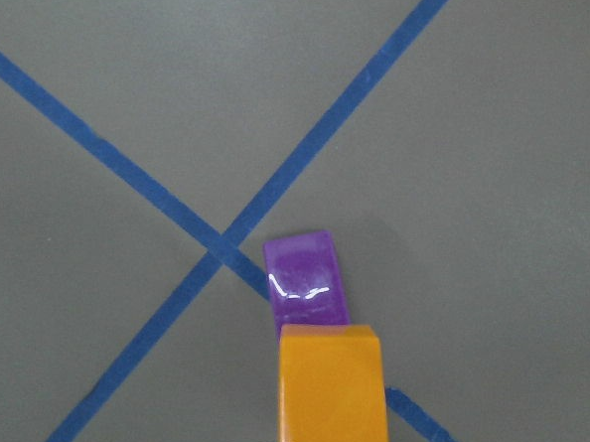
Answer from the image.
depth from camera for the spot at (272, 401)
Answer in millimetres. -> 222 millimeters
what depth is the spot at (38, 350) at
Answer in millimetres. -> 223 millimeters
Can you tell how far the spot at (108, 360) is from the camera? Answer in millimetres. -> 223 millimeters
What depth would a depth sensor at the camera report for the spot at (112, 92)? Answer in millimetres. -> 224 millimeters
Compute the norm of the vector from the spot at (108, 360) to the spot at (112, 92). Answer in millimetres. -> 131 millimeters
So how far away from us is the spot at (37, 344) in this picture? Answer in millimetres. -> 223 millimeters
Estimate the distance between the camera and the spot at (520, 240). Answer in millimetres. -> 221 millimeters
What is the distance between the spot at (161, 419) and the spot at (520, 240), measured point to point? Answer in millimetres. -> 194 millimeters
